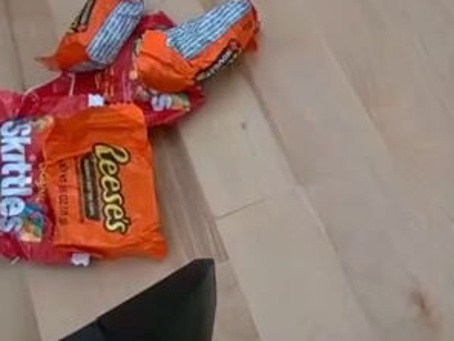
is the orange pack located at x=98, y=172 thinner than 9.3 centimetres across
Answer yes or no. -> Yes
